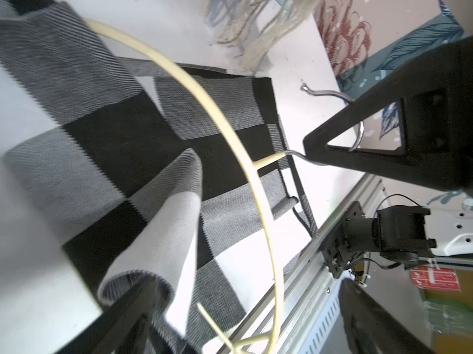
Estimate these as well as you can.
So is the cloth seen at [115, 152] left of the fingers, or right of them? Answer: My answer: left.
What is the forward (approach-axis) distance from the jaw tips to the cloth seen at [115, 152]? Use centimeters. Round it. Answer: Close to 11 cm.
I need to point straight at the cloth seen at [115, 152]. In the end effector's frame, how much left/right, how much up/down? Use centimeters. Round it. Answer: Move the gripper 12 cm left and 2 cm up.
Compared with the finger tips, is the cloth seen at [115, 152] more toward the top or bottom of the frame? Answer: The cloth seen at [115, 152] is nearer the top of the frame than the finger tips.
